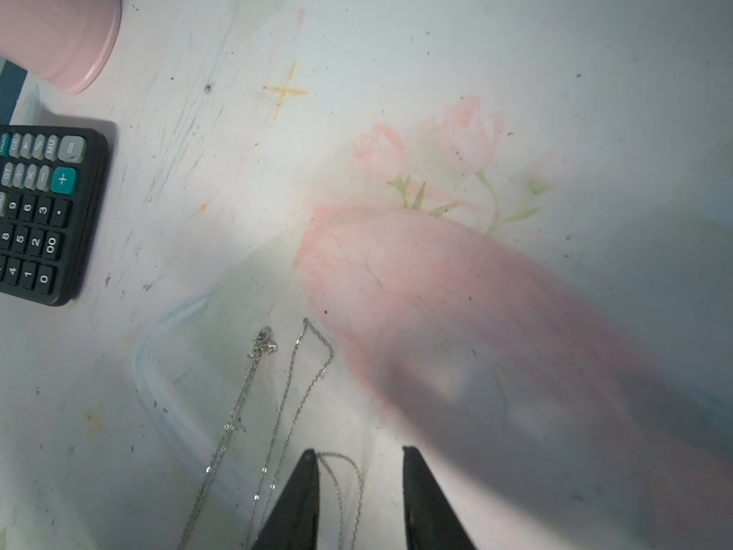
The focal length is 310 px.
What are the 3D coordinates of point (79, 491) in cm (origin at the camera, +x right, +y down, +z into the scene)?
(-17.9, 12.5, 17.9)

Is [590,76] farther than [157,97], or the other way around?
[157,97]

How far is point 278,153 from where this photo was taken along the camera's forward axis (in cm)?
16.2

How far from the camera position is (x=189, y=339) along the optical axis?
164 mm

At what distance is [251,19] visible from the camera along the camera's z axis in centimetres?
18.4

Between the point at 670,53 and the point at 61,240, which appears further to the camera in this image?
the point at 61,240

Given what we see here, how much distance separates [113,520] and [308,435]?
0.140 metres

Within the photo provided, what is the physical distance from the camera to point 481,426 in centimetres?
10.9

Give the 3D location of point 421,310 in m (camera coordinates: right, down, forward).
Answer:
(0.022, 0.013, 0.123)

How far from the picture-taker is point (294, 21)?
17.1cm

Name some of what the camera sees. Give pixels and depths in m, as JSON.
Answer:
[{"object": "black calculator", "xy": [13, 210], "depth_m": 0.212}]

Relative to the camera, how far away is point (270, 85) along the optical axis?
170mm

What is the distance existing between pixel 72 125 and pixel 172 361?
219 millimetres

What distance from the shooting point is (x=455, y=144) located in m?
0.128

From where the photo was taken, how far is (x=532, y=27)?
125mm

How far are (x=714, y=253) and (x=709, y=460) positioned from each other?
0.180 feet

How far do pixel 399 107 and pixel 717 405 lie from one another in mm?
142

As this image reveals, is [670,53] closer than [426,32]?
Yes
